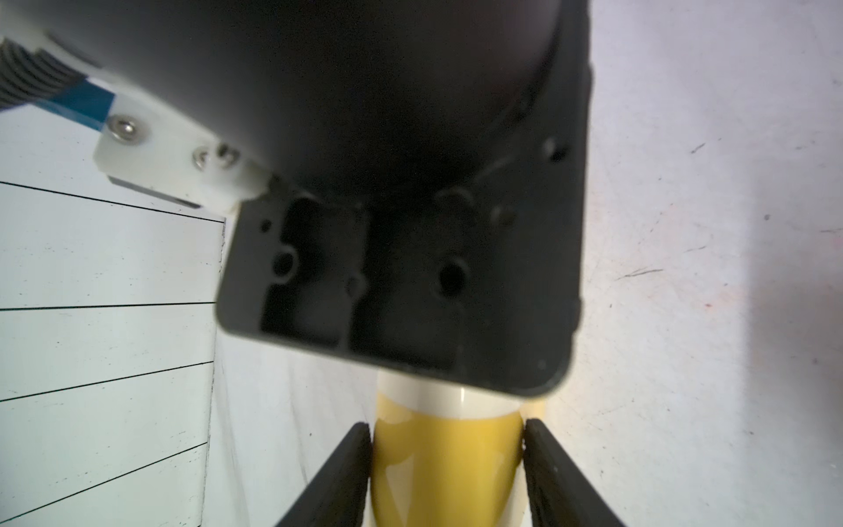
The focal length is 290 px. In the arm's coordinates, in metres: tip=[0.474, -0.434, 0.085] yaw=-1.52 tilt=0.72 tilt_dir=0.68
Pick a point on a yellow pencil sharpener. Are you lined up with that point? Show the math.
Yellow pencil sharpener: at (447, 460)
Where the gripper would land if lowered vertically: (430, 430)
Gap right in the picture ≈ 0.014 m
Gap up in the picture ≈ 0.002 m
Picture right, in the arm's axes = (cos(yaw), sin(yaw)) = (cos(-1.52), sin(-1.52)) = (0.051, -0.999)
Picture up, in the arm's axes = (-sin(yaw), cos(yaw)) = (0.999, 0.051)
Move = gap right * picture right + gap up * picture up = 0.014 * (0.051, -0.999) + 0.002 * (0.999, 0.051) = (0.003, -0.014) m
New position = tip + move = (0.474, -0.434) + (0.003, -0.014) = (0.477, -0.448) m
Distance to move = sqrt(0.003^2 + (-0.014)^2) = 0.014 m
Lined up (within 0.02 m)? 0.014 < 0.02, so yes
